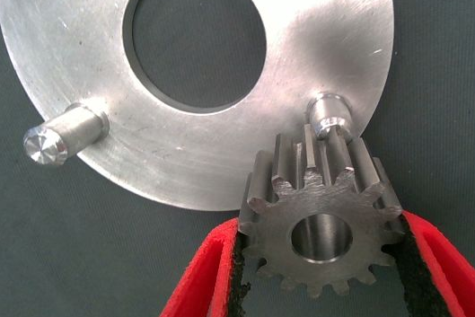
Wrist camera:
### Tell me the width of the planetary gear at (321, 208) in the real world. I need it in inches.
1.5 in

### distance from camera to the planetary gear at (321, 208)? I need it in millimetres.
81 mm

